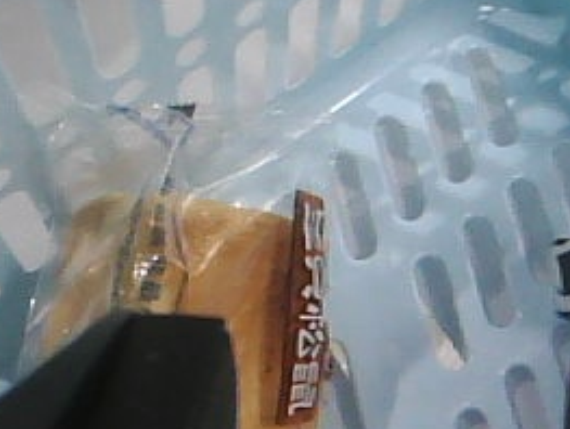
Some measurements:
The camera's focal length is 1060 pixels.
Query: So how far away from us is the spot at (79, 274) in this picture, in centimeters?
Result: Maybe 27.3 cm.
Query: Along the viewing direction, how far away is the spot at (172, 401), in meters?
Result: It's 0.105 m away.
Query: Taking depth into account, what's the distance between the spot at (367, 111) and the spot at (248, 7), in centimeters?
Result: ~9.8 cm
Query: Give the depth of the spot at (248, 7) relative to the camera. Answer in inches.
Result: The depth is 11.0 in.
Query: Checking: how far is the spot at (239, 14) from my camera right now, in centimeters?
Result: The spot at (239, 14) sits about 28.0 cm away.
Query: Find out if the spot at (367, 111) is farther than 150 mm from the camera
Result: Yes.
